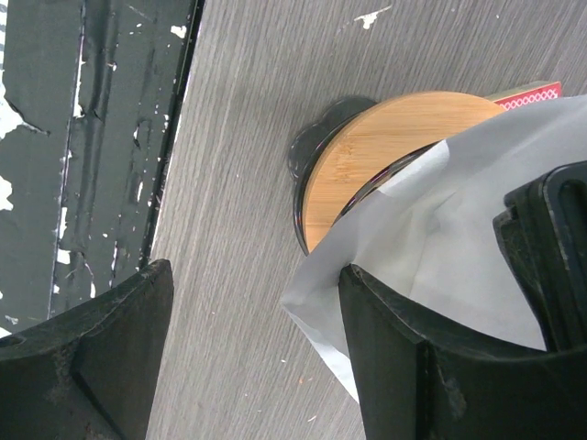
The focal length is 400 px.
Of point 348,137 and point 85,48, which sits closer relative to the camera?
point 348,137

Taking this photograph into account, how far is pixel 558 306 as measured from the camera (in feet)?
0.242

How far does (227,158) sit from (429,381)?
221 mm

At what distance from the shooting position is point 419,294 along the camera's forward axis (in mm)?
158

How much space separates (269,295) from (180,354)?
0.093 m

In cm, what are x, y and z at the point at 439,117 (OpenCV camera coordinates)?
(6.6, -4.6, 18.6)

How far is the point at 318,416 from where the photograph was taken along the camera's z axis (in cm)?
37.2

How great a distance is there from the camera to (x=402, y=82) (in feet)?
0.883

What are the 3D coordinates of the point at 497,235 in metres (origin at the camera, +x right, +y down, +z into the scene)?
(0.069, 0.005, 0.140)

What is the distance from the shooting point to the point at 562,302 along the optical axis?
7.2 centimetres

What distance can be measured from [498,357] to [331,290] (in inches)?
3.37

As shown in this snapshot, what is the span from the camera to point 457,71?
0.272 m

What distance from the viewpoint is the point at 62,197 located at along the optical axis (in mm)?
262

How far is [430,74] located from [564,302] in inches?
9.10

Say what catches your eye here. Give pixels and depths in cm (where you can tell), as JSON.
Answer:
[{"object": "black base plate", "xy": [99, 137], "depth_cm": 25.2}, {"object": "filter", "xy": [448, 228]}]

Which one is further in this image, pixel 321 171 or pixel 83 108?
pixel 83 108

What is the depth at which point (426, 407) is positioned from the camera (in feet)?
0.244

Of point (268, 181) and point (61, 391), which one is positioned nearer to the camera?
point (61, 391)
